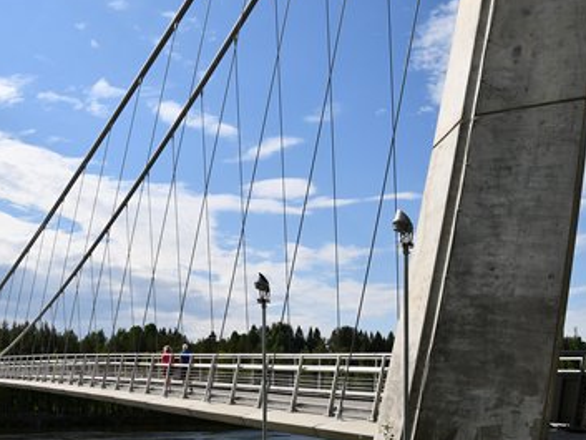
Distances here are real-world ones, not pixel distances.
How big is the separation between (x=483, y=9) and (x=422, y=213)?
246 centimetres

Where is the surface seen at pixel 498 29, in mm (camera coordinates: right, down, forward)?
(2298, -2132, 10461)

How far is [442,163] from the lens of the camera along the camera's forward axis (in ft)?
35.2

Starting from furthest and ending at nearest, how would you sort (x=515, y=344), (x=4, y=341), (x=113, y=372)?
(x=4, y=341) > (x=113, y=372) > (x=515, y=344)

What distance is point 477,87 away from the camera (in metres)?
10.4

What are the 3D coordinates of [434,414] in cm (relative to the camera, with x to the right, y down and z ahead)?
(150, 207, 975)

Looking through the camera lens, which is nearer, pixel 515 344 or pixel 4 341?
pixel 515 344

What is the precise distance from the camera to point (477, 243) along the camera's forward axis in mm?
10026

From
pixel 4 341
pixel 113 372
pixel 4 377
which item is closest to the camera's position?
pixel 113 372

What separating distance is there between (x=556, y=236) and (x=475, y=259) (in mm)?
869

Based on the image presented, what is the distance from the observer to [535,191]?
9955 millimetres

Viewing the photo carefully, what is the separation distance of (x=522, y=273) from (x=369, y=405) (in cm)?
410

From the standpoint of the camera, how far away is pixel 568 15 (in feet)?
33.6

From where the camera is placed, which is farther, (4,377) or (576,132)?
(4,377)

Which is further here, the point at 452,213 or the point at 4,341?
the point at 4,341

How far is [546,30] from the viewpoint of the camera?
33.8ft

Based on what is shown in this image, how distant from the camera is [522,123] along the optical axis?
1015 centimetres

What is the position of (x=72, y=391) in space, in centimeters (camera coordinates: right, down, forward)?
(-595, 461, 2420)

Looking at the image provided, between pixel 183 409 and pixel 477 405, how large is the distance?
7.48m

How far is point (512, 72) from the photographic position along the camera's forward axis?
10.3 metres

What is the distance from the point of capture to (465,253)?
32.9ft

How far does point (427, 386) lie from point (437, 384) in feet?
0.35

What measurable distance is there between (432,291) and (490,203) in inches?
45.0
